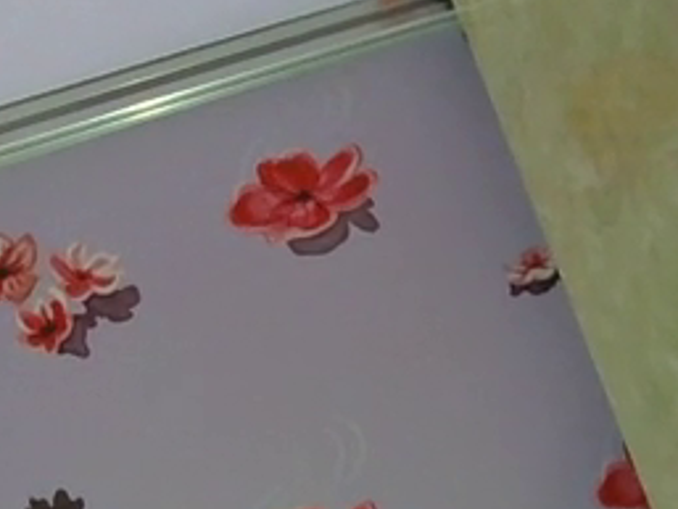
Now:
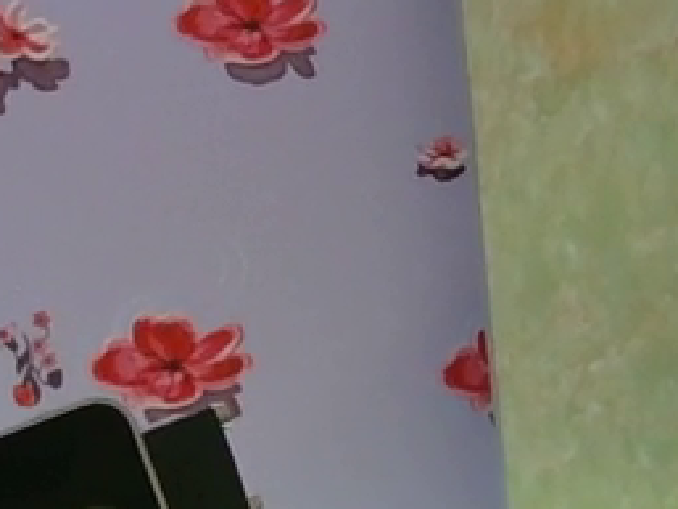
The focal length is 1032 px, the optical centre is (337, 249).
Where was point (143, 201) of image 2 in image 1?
[243, 403]
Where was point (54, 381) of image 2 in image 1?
out of view
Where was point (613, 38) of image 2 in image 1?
[642, 139]
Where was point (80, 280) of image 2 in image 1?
[201, 499]
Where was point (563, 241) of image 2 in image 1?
[663, 354]
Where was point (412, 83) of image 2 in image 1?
[480, 203]
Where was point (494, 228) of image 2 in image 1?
[597, 343]
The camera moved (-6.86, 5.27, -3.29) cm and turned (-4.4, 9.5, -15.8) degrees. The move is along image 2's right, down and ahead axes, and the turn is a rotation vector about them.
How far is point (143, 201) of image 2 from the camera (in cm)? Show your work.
Same point in image 1: (243, 403)
Lens distortion: small
Without the rotation = (243, 403) rotated by (4.4, -9.5, 15.8) degrees = (41, 271)
Disparity in x = 41 − 143 = -102 px
Pixels from centre = 41 − 337 = -296 px
Depth = (focal length × move right − pixels from centre × move ahead) / disparity = (1032 × (-6.86) − (-296) × (-3.29)) / (-102) = (-7079.52 − 973.84) / (-102) = -8053.36 / (-102) = 79.0 cm
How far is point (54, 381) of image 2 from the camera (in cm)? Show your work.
Same point in image 1: out of view, so can't triangulate
Depth by eye ≈ 76.5 cm
